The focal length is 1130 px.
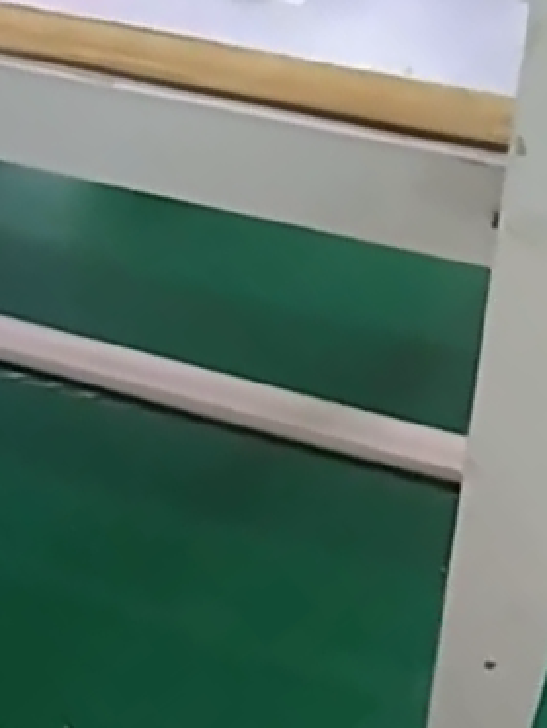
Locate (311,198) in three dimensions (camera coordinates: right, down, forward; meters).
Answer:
(0.012, -0.050, 0.338)

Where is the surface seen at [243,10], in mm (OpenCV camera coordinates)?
(-9, -110, 348)

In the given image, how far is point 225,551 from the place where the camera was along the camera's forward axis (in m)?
0.854

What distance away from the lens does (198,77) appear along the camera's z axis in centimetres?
32.5

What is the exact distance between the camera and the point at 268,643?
79.2cm

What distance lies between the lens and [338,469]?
2.924ft

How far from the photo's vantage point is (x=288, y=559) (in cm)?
83.7

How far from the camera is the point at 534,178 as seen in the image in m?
0.261

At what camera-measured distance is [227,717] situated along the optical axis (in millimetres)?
761

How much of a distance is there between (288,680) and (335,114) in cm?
53.3

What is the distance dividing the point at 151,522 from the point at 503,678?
0.497 metres

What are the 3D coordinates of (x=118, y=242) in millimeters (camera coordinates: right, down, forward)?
(-193, -153, 1428)

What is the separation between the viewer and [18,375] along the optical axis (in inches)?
38.76

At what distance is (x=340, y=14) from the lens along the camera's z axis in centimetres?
34.0
